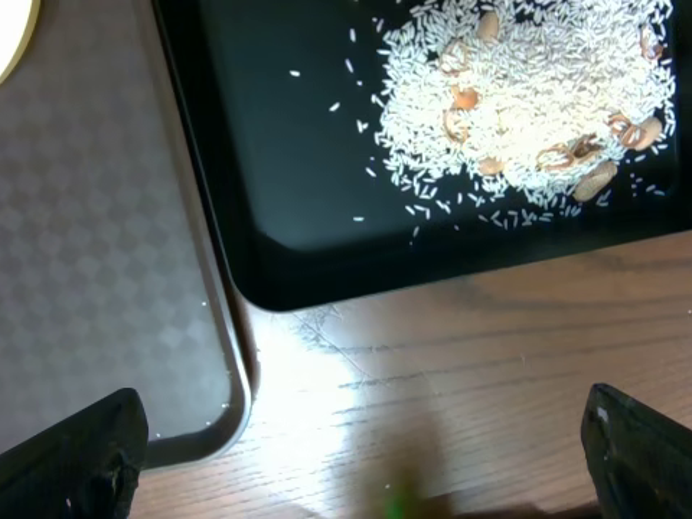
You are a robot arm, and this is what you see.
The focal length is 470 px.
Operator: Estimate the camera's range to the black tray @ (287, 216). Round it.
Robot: 27 cm
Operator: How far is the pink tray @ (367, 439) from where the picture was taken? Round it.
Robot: I can't answer that: there isn't a pink tray in the photo.
